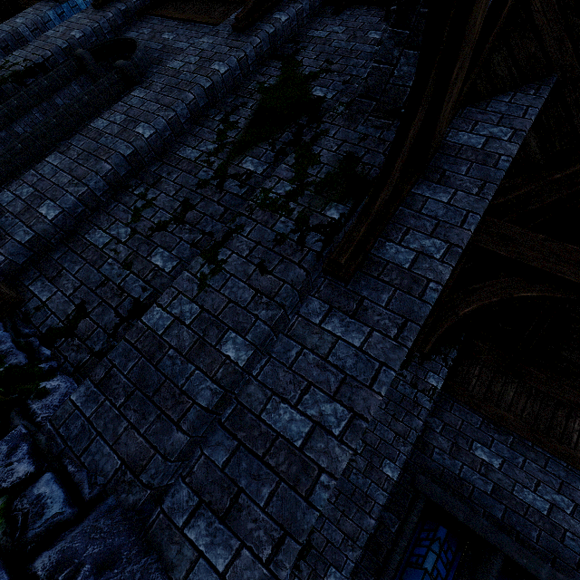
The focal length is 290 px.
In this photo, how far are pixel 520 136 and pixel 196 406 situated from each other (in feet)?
11.8

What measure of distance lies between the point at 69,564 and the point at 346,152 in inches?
143

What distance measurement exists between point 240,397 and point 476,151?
9.67 feet

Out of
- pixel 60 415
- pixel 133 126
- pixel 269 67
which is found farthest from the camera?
pixel 269 67

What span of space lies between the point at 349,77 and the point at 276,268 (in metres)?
3.32

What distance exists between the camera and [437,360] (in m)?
4.71

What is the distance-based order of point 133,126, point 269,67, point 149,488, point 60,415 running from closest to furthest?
1. point 149,488
2. point 60,415
3. point 133,126
4. point 269,67

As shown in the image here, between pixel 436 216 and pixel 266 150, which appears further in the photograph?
pixel 266 150

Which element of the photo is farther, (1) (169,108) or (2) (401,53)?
(1) (169,108)

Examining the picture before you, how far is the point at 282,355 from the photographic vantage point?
2.07m

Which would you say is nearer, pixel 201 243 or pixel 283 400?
pixel 283 400

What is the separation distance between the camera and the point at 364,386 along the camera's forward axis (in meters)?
1.90

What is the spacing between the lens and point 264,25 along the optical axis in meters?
4.49

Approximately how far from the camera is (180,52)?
16.9 feet

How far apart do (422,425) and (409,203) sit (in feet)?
12.2

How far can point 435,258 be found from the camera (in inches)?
88.0

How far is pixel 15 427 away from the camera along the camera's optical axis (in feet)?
6.87

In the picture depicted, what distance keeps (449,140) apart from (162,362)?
3.23 metres

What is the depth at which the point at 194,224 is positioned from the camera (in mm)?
3193

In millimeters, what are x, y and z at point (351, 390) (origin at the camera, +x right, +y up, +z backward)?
(400, -655, -1897)

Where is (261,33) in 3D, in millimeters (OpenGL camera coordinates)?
(-433, 3893, -4395)

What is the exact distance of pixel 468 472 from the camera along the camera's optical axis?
4.22 meters

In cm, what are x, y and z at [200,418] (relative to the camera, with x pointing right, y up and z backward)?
(-61, -88, -199)
